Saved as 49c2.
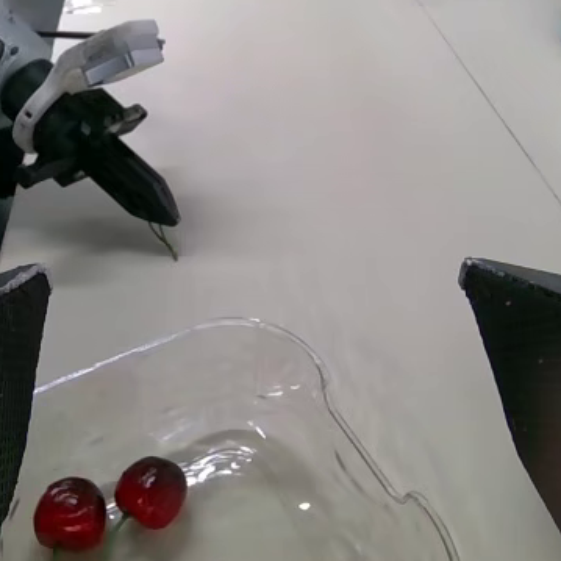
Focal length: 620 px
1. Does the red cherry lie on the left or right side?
left
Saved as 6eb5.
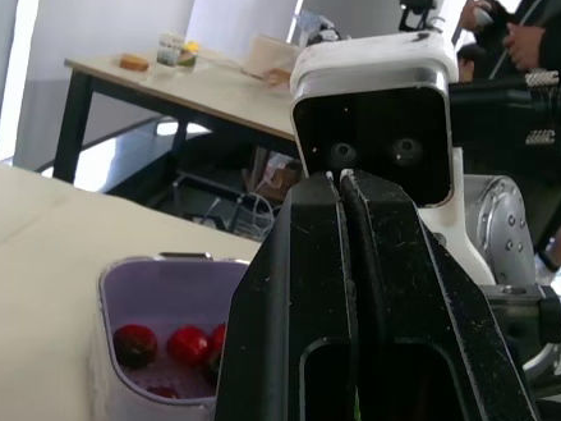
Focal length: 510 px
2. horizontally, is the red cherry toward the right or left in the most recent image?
left
